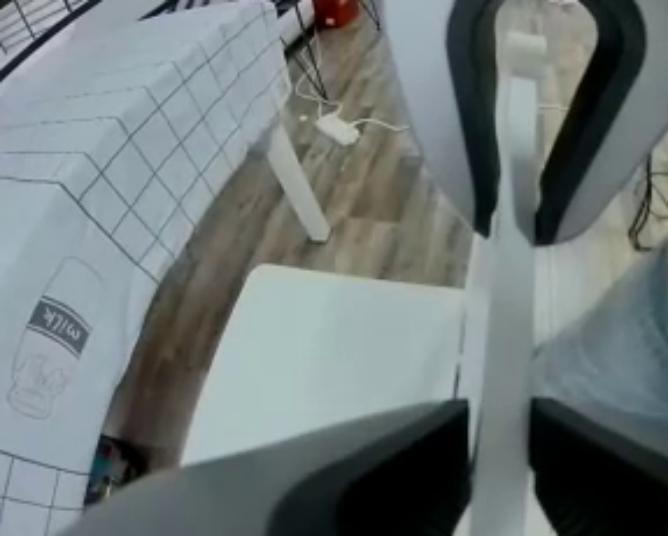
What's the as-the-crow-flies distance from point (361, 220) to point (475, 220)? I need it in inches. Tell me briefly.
Straight-line distance, point (361, 220) to point (475, 220): 43.8 in.

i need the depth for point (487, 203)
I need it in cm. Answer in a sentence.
The distance between the lens and point (487, 203) is 10.3 cm.

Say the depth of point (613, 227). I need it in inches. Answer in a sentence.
Point (613, 227) appears at a camera distance of 34.8 in.

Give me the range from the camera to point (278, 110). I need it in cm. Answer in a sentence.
The distance between the lens and point (278, 110) is 79.3 cm.

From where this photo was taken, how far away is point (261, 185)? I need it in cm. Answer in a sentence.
Point (261, 185) sits 145.6 cm from the camera.

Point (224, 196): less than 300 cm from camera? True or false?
True.

